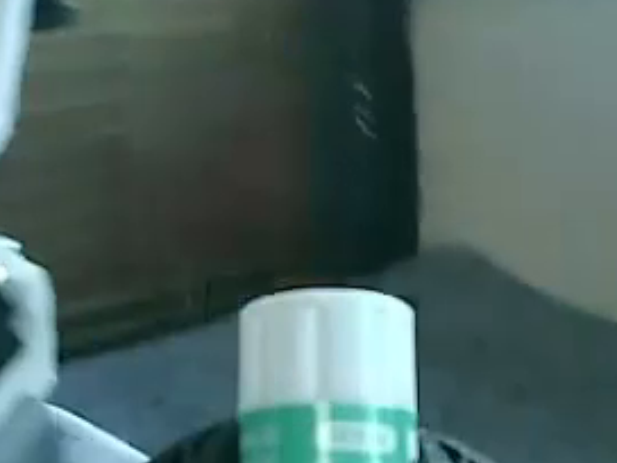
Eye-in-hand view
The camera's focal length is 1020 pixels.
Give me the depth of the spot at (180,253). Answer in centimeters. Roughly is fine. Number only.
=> 70
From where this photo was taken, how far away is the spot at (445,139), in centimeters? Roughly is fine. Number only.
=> 71
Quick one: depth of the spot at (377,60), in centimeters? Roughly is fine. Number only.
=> 71
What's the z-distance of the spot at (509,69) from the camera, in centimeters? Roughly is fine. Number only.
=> 64
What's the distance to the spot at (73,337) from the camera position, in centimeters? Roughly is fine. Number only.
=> 67
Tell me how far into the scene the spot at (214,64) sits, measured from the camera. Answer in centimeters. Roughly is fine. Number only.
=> 68
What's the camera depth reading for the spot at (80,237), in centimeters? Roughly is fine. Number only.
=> 66
